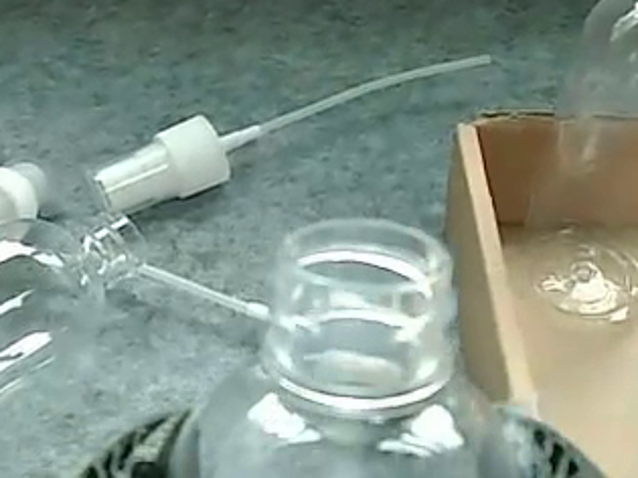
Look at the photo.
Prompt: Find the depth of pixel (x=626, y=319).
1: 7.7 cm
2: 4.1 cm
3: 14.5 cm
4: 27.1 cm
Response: 4

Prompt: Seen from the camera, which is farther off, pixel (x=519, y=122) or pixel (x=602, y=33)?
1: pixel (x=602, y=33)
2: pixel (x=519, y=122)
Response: 2

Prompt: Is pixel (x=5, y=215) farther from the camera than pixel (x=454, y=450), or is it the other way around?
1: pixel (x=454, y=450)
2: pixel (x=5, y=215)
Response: 2

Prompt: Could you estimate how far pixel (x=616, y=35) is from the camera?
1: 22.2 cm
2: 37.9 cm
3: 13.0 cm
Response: 1

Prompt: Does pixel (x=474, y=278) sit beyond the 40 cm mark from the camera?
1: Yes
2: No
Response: 2

